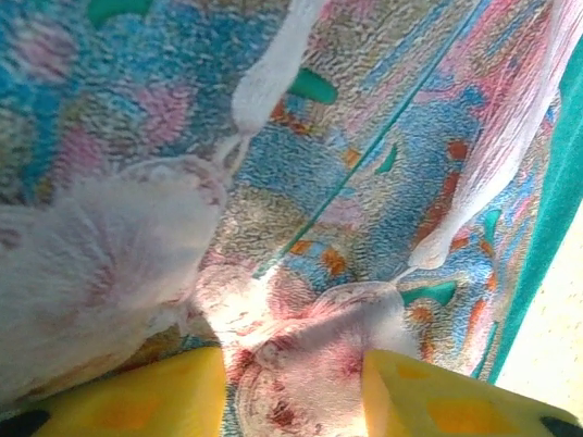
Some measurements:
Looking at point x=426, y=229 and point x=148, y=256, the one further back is point x=426, y=229.
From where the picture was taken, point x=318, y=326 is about 4 inches away.
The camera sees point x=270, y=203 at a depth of 3 inches.
